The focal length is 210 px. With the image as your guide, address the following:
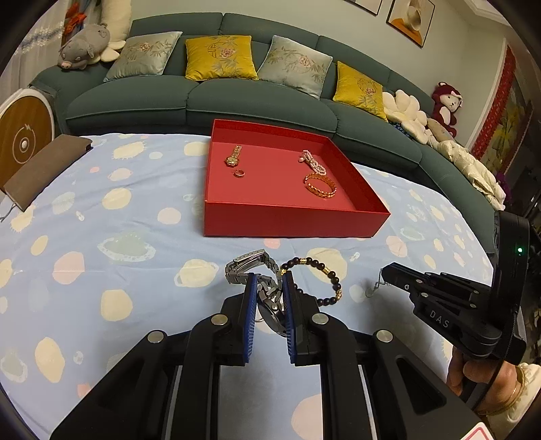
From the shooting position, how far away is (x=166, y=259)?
0.190 m

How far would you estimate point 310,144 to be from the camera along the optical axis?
41.5cm

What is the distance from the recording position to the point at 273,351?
15.8 centimetres

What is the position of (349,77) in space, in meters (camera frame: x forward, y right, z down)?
(1.088, 0.527, -1.022)

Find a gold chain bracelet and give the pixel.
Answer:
(319, 185)

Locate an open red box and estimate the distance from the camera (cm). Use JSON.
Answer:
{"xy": [290, 223], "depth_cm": 23.0}

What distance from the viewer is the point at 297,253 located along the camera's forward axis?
23.8cm

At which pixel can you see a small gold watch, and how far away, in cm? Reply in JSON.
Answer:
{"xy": [234, 156], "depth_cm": 34.1}

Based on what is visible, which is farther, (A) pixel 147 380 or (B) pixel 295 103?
(B) pixel 295 103

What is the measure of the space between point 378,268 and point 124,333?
0.980 feet

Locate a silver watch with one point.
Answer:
(251, 265)

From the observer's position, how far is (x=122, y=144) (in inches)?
12.14

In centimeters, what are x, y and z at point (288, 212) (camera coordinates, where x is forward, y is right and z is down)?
(21.6, 1.7, -1.5)

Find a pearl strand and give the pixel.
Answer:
(313, 162)

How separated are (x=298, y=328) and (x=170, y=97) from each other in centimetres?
96.6

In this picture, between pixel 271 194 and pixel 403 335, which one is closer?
pixel 403 335

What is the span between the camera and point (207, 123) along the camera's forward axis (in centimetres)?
79.6

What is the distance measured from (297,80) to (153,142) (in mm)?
1068

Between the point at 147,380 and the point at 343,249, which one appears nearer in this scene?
the point at 147,380

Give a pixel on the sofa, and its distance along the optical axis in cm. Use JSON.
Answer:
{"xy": [236, 98], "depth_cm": 77.0}

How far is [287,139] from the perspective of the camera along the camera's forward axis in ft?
1.305

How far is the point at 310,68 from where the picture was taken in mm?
996

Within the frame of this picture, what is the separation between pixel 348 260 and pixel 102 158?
43.2 cm
